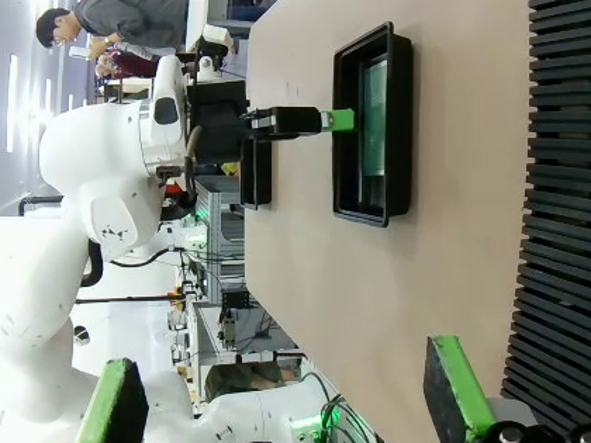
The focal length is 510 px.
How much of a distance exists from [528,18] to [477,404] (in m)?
0.29

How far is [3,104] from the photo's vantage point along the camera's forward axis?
4.52 metres

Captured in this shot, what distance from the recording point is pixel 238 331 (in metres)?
3.48

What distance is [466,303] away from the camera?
0.39m

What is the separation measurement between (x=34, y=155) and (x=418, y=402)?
20.819 ft

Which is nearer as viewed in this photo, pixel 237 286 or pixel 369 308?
pixel 369 308

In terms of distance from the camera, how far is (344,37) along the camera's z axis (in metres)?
0.61

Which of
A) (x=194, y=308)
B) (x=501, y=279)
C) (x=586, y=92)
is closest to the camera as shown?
(x=586, y=92)

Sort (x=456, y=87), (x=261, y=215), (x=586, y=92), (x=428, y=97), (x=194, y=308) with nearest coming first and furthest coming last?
(x=586, y=92), (x=456, y=87), (x=428, y=97), (x=261, y=215), (x=194, y=308)

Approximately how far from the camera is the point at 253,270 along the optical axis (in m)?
1.08

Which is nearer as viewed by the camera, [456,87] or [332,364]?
[456,87]

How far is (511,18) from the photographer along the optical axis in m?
0.32

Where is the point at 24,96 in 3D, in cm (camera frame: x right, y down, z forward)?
(-315.8, -145.8, 523.3)

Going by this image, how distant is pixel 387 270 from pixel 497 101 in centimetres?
22.6

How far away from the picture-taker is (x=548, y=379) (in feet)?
0.90

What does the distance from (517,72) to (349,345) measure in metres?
0.40

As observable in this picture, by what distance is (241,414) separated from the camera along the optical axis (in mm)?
1015

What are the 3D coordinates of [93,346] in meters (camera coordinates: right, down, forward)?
(-1.217, 0.749, 2.837)

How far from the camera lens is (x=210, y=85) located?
51.0 centimetres

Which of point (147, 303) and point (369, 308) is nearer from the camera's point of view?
point (369, 308)

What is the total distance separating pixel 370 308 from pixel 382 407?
0.11 meters

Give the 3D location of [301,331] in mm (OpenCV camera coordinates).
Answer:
(10, 171, 782)

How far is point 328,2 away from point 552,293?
1.696 feet
